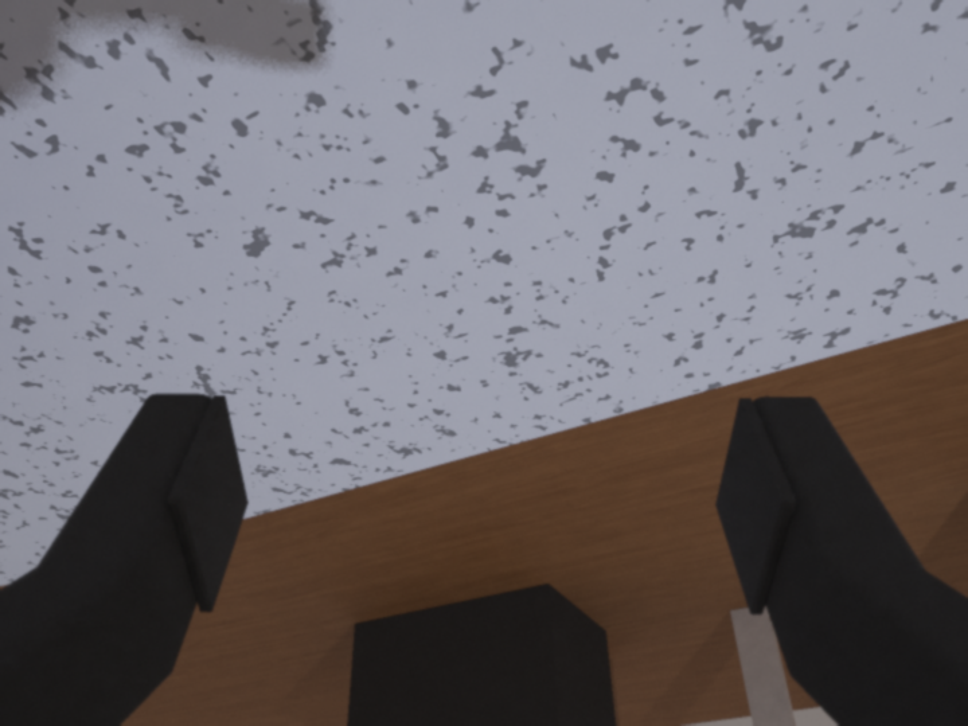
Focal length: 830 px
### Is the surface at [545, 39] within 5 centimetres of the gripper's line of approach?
Yes

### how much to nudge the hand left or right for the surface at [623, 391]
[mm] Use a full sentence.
To line the gripper up with the surface at [623, 391], it needs to move 67 millimetres right.

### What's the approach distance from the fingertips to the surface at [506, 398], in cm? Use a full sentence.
The forward distance from the fingertips along the approach axis to the surface at [506, 398] is 23.0 centimetres.

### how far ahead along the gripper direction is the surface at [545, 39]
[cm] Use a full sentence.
In the pointing direction, the distance still to close between the jaws and the surface at [545, 39] is 16.9 centimetres.

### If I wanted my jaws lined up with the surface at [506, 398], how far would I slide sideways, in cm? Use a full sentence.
Taken left-right from the claw, the surface at [506, 398] is located 1.1 centimetres right.

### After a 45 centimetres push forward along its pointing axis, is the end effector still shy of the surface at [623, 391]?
No

